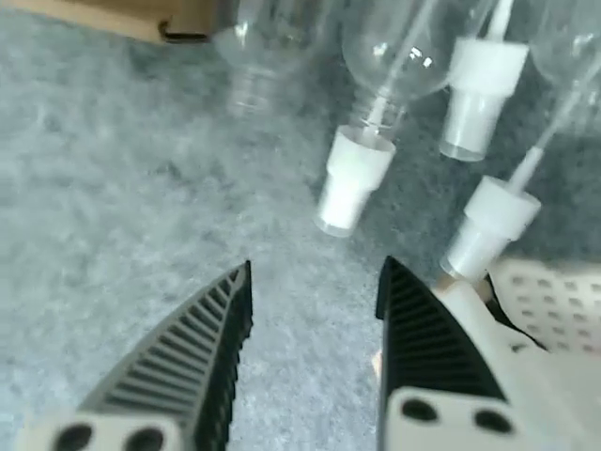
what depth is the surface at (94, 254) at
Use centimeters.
18.9 centimeters.
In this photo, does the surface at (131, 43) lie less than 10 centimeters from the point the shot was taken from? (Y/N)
N.
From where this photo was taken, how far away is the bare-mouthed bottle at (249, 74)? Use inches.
6.2 inches.
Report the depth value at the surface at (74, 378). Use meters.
0.219 meters.
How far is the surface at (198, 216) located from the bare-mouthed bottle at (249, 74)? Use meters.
0.062 meters.
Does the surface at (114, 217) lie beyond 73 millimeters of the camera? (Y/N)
Y.
